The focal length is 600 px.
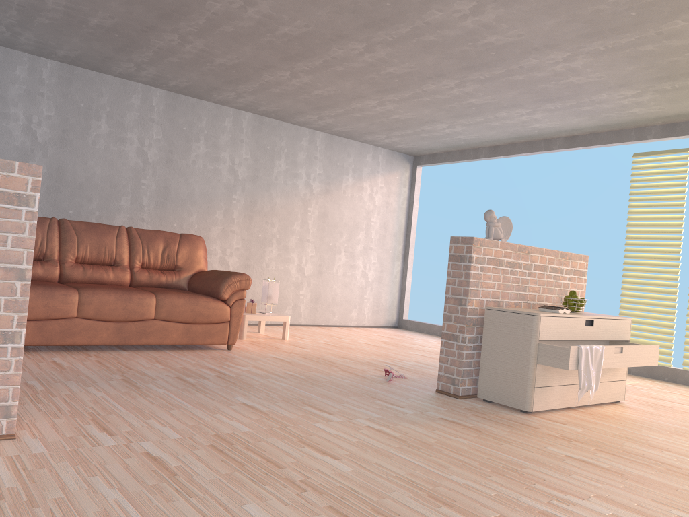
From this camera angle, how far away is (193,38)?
4709 mm

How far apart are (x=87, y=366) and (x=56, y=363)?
194 millimetres

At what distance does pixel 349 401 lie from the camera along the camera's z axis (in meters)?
3.49

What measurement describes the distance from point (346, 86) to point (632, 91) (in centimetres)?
247

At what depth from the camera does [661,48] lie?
4069 millimetres

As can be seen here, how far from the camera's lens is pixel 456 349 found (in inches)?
154

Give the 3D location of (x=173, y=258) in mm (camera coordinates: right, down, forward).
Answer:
(-1536, 3, 5354)

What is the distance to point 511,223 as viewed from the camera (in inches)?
165

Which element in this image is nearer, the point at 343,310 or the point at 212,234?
the point at 212,234

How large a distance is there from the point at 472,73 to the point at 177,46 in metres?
2.44

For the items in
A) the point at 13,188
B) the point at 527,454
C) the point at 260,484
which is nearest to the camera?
the point at 260,484

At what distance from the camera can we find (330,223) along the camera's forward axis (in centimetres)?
770

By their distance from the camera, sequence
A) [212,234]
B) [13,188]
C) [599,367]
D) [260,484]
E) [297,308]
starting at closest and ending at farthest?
[260,484] → [13,188] → [599,367] → [212,234] → [297,308]

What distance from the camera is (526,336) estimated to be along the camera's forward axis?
363 centimetres

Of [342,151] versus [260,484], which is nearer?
[260,484]

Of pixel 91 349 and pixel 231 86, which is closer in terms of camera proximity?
pixel 91 349

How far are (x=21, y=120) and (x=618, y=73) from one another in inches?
203

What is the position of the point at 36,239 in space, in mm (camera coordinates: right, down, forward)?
(-2413, -150, 4678)

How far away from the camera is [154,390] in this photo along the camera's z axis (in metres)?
3.30

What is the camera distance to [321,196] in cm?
760

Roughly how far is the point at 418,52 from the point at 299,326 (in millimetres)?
3922

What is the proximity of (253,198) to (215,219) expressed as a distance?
0.54 meters

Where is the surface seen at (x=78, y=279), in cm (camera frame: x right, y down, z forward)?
(-212, 16, 476)
